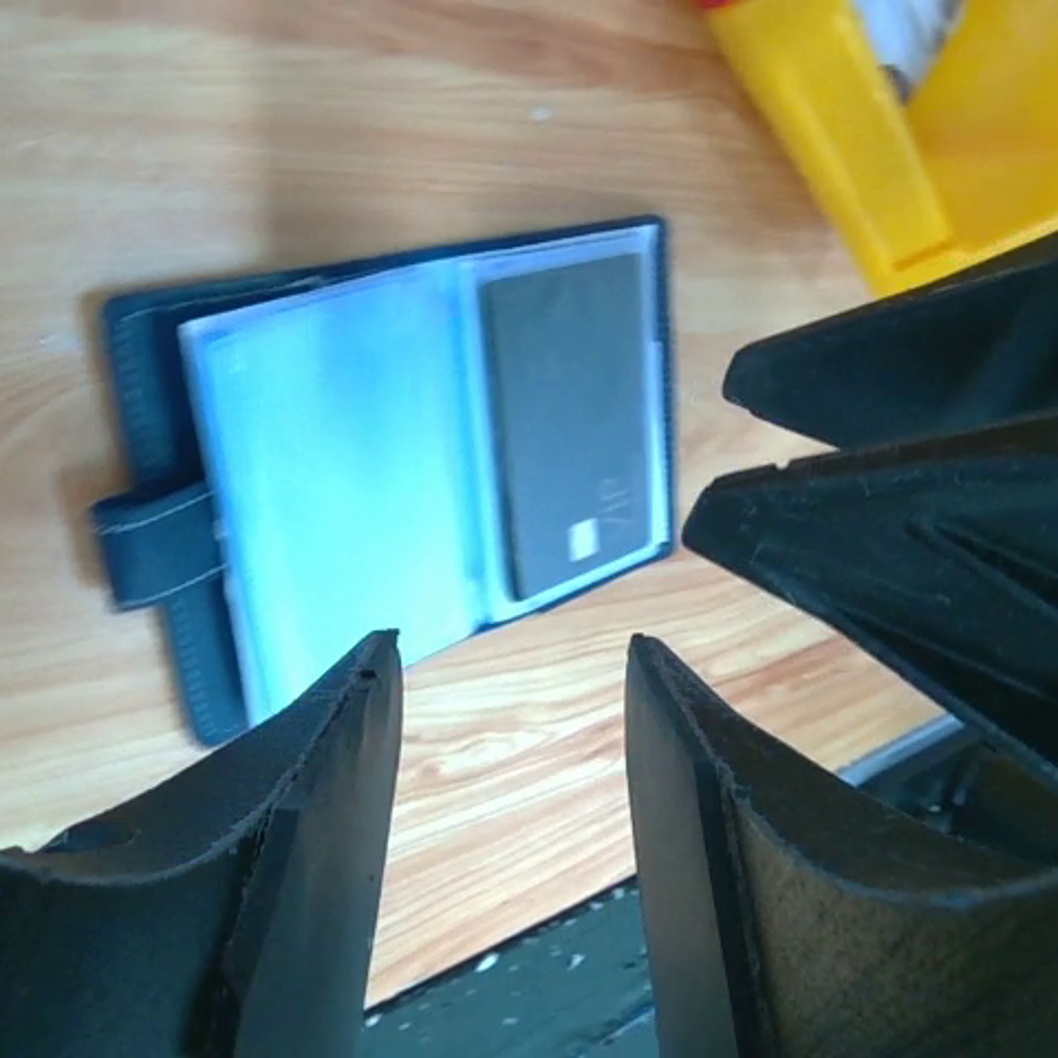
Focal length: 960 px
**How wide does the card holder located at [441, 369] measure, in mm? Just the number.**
97

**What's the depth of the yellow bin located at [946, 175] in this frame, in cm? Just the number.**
29.4

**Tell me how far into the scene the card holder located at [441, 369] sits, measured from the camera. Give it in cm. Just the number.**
22.6

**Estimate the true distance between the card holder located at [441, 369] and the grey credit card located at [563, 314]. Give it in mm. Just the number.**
38

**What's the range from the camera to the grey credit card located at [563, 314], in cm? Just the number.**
24.3

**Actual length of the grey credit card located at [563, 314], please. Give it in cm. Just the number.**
8.3

